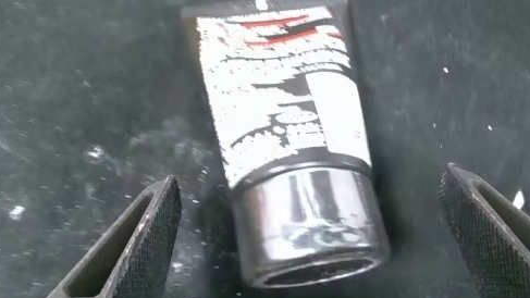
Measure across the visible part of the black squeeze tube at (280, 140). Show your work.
Actual span ~ 4.9 cm
Edges: (221, 151), (363, 126)
Span in the image = sqrt((363 - 221)**2 + (151 - 126)**2) = 144 px
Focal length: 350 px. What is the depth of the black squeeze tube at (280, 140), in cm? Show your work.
Depth = focal length * actual span / span in the image = 350 * 4.9 / 144 = 11.9 cm
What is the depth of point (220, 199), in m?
0.145
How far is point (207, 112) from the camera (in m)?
0.153
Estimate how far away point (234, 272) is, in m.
0.139
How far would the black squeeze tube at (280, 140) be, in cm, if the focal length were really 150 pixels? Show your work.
Depth = focal length * actual span / span in the image = 150 * 4.9 / 144 = 5.1 cm
